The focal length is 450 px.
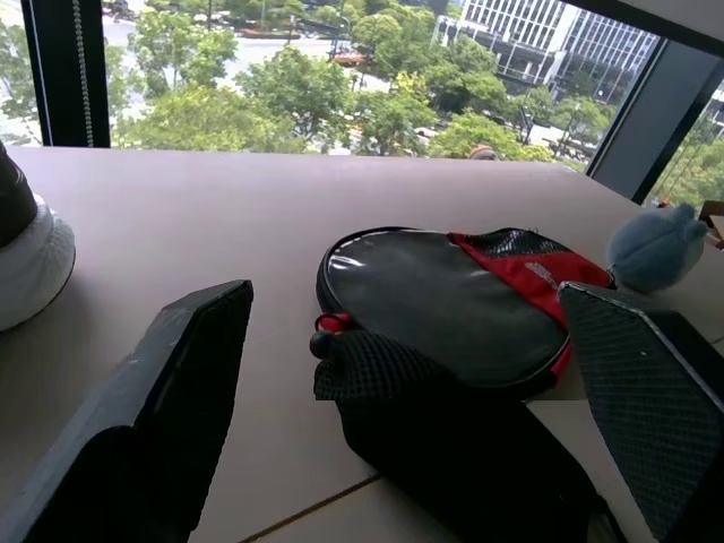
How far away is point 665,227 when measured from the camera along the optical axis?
35.2 cm

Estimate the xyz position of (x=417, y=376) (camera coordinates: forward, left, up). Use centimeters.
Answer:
(18.5, -2.3, -4.3)

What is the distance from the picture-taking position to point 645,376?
0.235ft

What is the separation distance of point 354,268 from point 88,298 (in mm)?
160

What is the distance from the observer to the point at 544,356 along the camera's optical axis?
283 mm

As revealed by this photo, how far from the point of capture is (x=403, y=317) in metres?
0.279

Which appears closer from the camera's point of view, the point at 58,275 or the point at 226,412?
the point at 226,412

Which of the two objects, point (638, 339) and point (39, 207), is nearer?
point (638, 339)

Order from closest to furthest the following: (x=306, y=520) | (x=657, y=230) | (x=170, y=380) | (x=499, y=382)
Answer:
(x=170, y=380) → (x=306, y=520) → (x=499, y=382) → (x=657, y=230)

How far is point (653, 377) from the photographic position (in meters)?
0.070

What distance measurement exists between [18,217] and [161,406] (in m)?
0.197

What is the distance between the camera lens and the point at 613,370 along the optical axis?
0.081m

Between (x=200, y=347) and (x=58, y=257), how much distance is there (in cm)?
20.1

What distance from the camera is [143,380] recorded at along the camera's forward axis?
62 millimetres

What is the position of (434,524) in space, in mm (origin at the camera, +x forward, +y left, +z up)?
(185, -30, -105)

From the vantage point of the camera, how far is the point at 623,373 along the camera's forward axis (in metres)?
0.078

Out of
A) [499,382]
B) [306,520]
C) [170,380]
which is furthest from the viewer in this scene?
[499,382]

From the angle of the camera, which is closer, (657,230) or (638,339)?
(638,339)

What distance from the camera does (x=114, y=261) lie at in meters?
0.274

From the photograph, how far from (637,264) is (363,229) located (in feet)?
0.755

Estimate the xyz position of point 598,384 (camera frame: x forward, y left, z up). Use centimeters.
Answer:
(8.7, -4.6, -2.2)

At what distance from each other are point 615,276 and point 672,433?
0.364 metres

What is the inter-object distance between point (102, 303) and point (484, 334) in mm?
227
